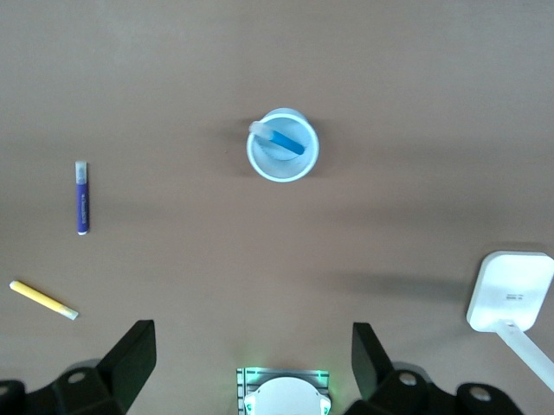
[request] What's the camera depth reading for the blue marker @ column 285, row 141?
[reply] Roughly 47.0 cm
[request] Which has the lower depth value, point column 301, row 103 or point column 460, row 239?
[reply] Point column 301, row 103
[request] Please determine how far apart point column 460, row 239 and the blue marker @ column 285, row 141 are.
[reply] Roughly 35.6 cm
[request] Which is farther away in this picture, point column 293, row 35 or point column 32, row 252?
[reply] Point column 32, row 252
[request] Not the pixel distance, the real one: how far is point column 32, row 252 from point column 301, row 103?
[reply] Roughly 55.8 cm
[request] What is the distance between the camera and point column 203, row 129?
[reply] Roughly 52.0 cm
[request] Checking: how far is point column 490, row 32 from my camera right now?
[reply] Roughly 45.7 cm
